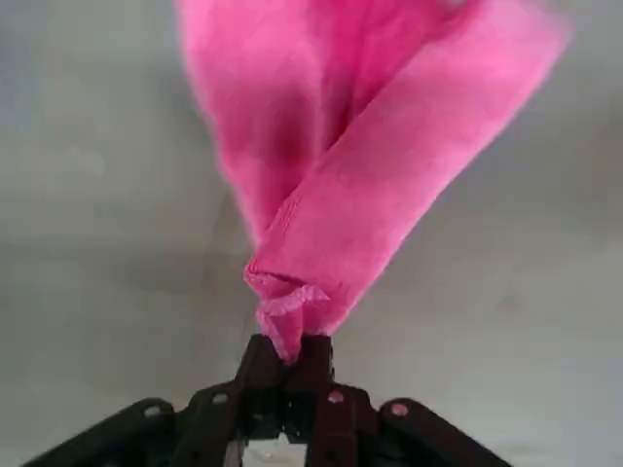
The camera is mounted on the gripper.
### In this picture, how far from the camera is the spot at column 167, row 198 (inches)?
9 inches.

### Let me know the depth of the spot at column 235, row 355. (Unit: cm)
28 centimeters.

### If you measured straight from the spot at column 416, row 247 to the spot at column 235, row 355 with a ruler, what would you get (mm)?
155 millimeters.

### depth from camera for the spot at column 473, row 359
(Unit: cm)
30 centimeters.

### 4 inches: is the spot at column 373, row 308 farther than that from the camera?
Yes.

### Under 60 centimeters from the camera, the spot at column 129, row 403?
Yes.

